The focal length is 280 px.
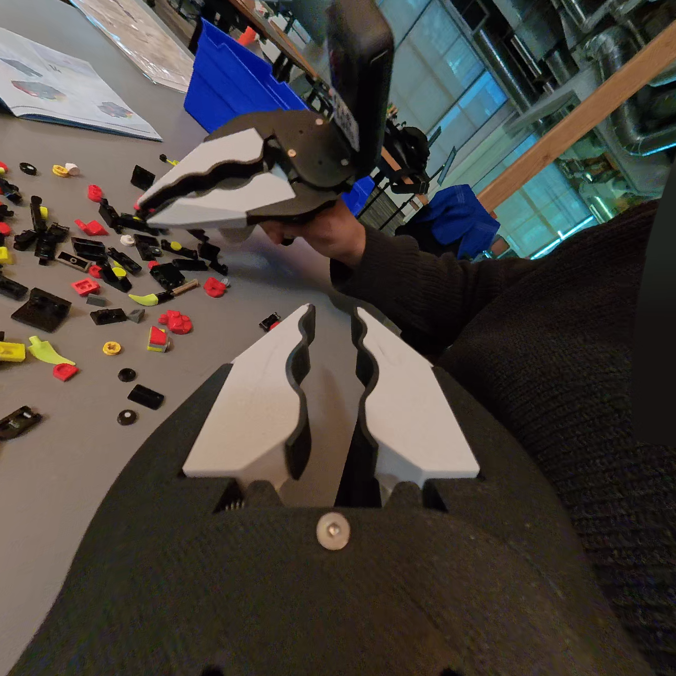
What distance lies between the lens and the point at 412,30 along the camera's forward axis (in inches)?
187.10

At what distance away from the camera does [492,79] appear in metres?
4.804

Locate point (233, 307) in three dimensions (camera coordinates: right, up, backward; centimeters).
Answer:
(-9.4, 2.8, -25.3)

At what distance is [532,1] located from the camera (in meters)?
3.262

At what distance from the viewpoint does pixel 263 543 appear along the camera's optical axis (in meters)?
0.049

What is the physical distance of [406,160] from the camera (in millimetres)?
1526

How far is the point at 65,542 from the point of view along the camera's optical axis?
0.114 metres

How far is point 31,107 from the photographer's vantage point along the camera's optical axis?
0.218m

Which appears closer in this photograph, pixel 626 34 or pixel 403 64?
pixel 626 34

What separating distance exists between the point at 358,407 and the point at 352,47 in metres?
0.269

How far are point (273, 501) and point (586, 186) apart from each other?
637.7 centimetres

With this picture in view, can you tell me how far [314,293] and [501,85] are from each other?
6.352 meters

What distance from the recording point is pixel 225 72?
369 millimetres

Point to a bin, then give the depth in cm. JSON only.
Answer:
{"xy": [234, 87], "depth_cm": 37.7}

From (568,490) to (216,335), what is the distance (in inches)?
9.43

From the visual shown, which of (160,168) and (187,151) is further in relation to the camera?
(187,151)

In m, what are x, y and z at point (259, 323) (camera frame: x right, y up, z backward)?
(-0.071, 0.014, -0.257)

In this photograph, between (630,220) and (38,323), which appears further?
(630,220)
